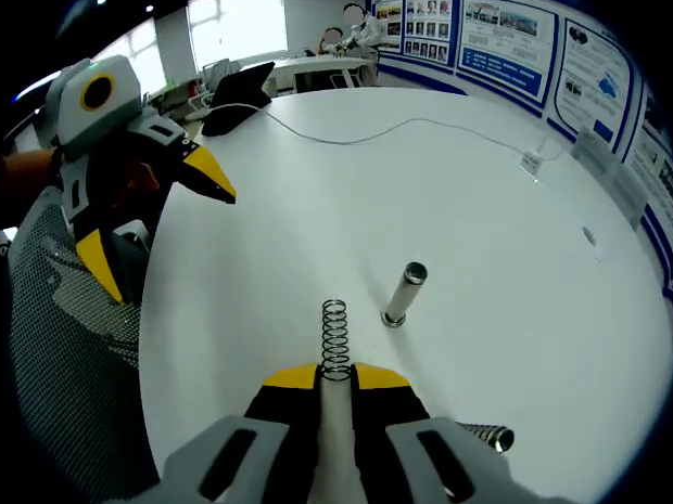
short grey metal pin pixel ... [401, 294]
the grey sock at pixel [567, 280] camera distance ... grey sock not found
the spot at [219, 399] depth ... 0.114 m
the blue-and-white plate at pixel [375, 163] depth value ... not visible
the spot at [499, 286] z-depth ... 0.160 m
